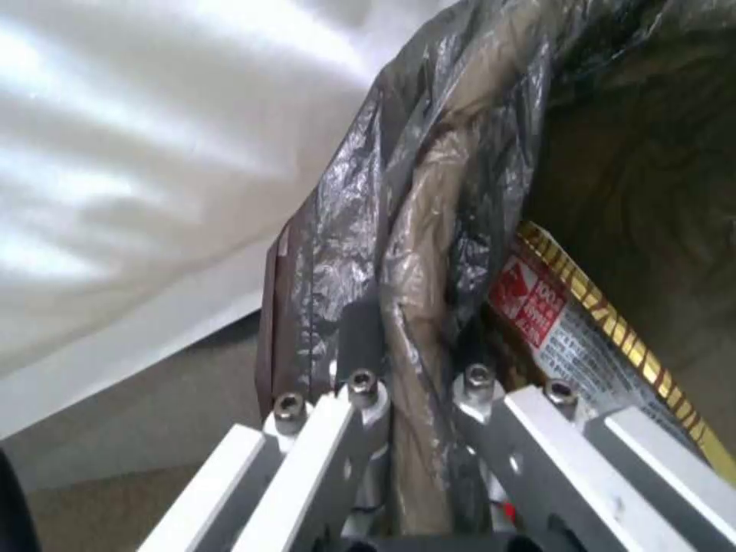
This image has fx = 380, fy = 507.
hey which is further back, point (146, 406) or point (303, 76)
point (146, 406)
